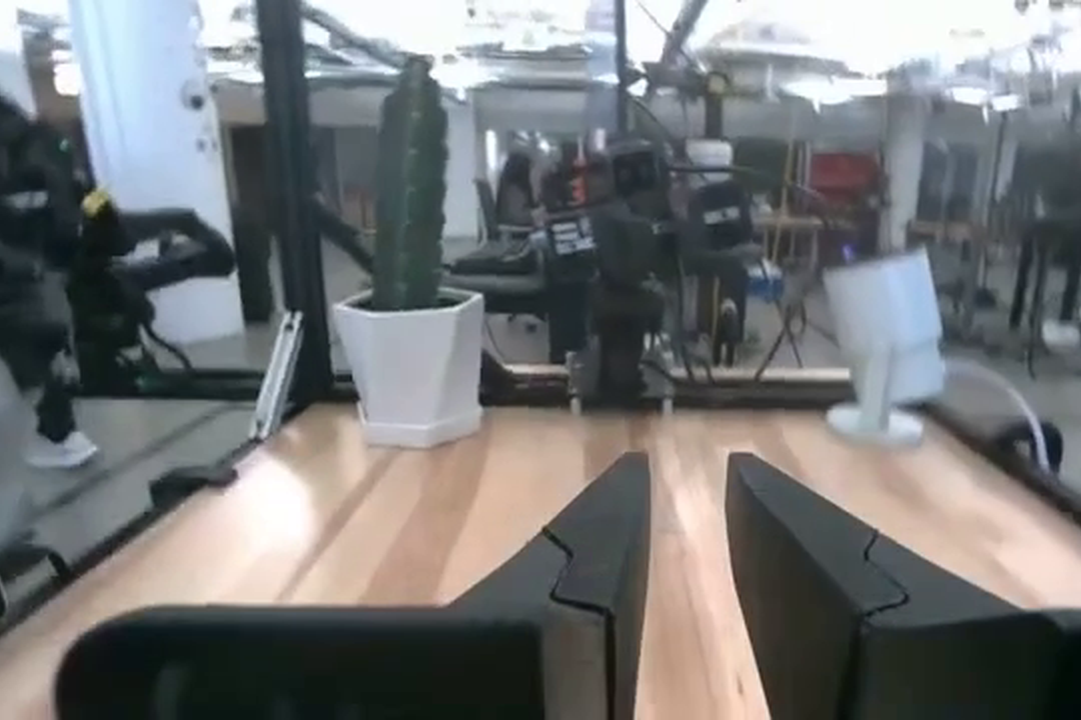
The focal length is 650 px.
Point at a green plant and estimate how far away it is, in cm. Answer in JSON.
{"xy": [413, 117], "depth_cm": 58.8}
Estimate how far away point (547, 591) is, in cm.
6.2
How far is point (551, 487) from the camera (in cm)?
56.8
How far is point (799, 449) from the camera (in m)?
0.664
